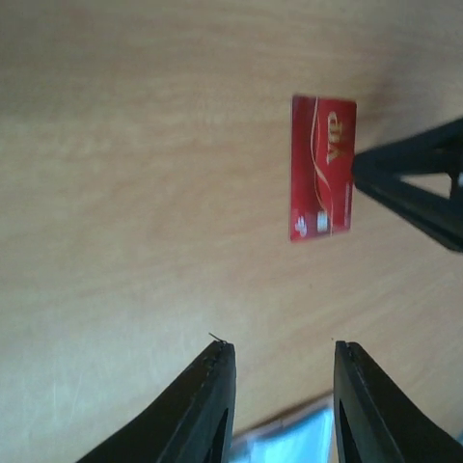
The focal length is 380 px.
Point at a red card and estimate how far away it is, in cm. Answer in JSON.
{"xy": [322, 122], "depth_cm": 22.6}
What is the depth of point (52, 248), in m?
0.149
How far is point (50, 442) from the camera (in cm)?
16.3
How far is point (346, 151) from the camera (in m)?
0.244
